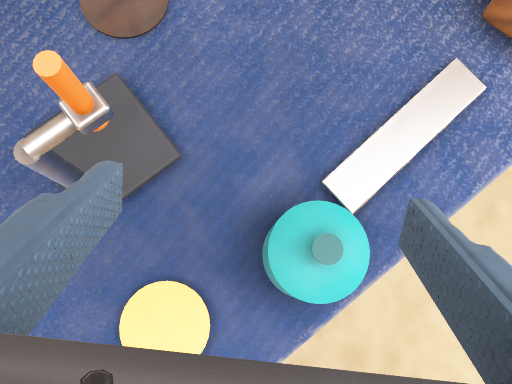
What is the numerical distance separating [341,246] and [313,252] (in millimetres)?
24

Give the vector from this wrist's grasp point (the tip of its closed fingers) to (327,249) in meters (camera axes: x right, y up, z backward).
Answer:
(0.054, -0.041, -0.163)

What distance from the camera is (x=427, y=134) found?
0.504m

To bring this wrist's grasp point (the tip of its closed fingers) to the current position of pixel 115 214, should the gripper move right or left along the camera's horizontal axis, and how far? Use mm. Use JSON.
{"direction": "left", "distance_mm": 65}

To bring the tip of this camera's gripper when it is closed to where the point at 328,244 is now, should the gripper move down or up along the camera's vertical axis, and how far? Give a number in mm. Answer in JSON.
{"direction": "down", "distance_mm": 37}

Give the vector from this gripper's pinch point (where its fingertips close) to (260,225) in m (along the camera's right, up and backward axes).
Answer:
(0.001, -0.030, -0.276)

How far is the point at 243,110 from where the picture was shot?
50.6 cm

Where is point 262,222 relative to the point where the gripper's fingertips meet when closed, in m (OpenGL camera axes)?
(0.003, -0.027, -0.277)

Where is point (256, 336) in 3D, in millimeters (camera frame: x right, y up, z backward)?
(1, -147, -464)

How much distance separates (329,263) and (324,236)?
22mm

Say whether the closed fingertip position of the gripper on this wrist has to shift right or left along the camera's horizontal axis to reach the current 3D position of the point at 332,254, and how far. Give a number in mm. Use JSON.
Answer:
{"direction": "right", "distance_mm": 58}

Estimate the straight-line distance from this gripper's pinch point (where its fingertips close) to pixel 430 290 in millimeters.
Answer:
78

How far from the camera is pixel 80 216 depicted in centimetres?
15.6

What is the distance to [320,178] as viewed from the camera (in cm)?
49.7

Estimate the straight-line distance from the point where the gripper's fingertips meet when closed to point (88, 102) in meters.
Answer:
0.165

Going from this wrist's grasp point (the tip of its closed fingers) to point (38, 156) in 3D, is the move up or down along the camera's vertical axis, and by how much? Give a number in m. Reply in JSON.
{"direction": "up", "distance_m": 0.031}

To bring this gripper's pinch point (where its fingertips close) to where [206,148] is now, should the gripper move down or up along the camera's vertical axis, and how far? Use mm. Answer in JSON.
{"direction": "up", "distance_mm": 53}

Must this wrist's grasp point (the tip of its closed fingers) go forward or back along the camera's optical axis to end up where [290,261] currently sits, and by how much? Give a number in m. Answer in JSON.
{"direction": "forward", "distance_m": 0.187}

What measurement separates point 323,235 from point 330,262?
2.2 cm

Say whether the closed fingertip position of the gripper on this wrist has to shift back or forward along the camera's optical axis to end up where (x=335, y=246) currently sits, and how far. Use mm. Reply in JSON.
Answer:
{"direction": "forward", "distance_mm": 164}
